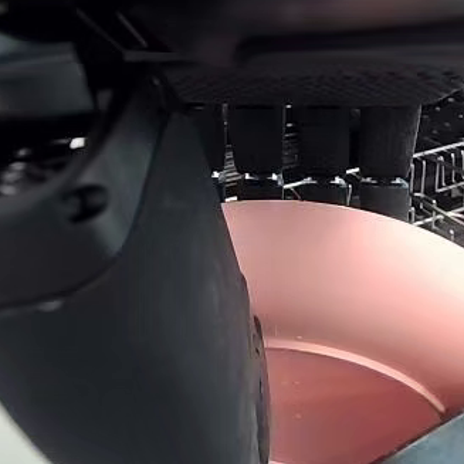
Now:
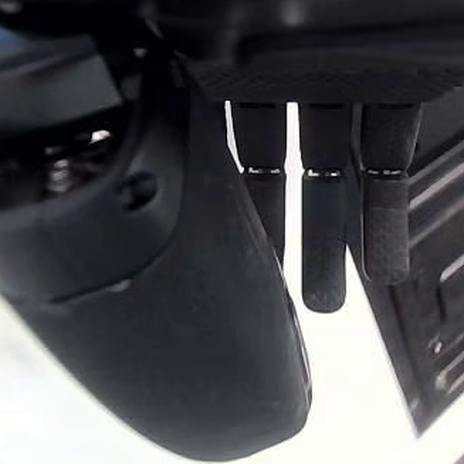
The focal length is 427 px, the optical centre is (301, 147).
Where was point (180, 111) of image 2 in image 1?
on the gripper
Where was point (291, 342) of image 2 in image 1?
on the gripper
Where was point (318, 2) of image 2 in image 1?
on the gripper
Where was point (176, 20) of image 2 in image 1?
on the gripper
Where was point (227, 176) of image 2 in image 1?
on the gripper
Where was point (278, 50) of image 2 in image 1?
on the gripper
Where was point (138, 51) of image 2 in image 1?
on the gripper
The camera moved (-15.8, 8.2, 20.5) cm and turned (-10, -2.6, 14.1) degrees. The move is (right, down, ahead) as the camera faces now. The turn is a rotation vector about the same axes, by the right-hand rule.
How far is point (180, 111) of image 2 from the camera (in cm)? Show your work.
In image 1: it moves with the camera, so can't triangulate
Depth by eye ≈ 5.8 cm
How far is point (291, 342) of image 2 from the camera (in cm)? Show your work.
In image 1: it moves with the camera, so can't triangulate
Depth by eye ≈ 8.4 cm
